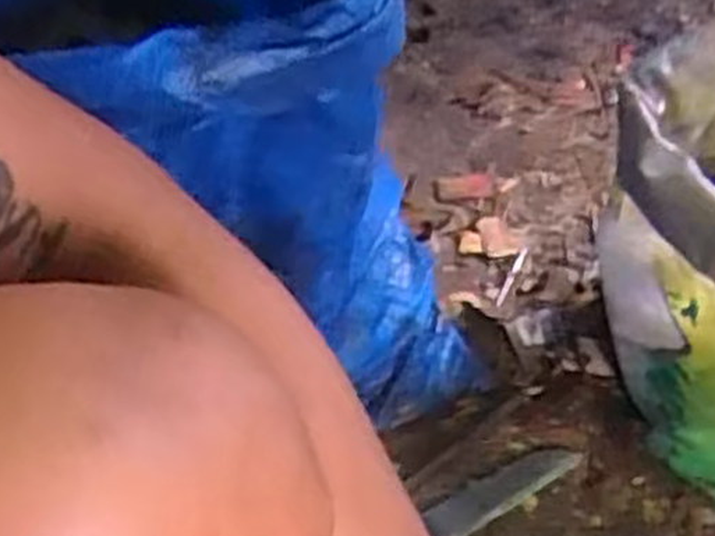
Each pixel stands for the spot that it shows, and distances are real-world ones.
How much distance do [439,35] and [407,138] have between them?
0.260m

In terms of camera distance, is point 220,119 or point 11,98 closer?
point 11,98

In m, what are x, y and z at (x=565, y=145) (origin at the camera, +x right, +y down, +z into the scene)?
(0.218, -0.129, 1.114)

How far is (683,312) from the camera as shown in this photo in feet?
2.362

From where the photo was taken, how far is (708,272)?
2.221 ft

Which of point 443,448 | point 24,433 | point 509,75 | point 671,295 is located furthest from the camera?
point 509,75

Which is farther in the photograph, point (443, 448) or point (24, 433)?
point (443, 448)

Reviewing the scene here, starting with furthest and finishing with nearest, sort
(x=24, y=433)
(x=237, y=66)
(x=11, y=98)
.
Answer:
1. (x=237, y=66)
2. (x=11, y=98)
3. (x=24, y=433)

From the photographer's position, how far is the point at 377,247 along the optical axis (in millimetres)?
808

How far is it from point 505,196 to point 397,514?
74.6cm

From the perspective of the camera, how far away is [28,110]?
34.3 centimetres

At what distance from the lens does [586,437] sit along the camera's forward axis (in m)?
0.865

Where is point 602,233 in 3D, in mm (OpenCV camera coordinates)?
(181, -26, 782)

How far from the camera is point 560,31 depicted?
126.5cm

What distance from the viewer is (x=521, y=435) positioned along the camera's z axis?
0.871m

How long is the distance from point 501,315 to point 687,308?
250mm

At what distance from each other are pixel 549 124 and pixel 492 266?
22.4 centimetres

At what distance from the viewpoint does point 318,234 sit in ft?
2.147

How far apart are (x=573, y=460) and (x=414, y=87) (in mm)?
495

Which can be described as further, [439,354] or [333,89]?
[439,354]

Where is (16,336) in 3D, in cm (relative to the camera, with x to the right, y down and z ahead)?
(-7.4, 1.5, 24.3)

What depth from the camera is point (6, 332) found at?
0.804 ft

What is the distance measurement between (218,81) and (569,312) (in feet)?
1.659
